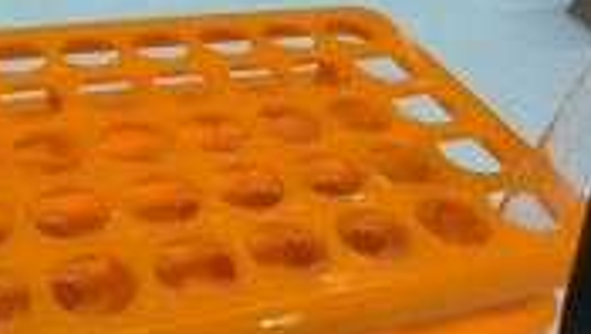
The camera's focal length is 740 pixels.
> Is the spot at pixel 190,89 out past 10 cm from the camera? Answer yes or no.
yes
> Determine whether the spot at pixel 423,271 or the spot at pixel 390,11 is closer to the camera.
the spot at pixel 423,271
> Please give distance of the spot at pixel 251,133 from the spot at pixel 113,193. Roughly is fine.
5 cm
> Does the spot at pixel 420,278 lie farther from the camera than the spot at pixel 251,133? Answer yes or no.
no
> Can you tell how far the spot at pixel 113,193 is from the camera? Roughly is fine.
17 cm
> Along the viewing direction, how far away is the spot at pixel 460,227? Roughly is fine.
19 cm
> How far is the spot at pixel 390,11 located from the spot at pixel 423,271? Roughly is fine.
24 cm
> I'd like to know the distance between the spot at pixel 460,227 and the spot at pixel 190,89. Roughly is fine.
8 cm
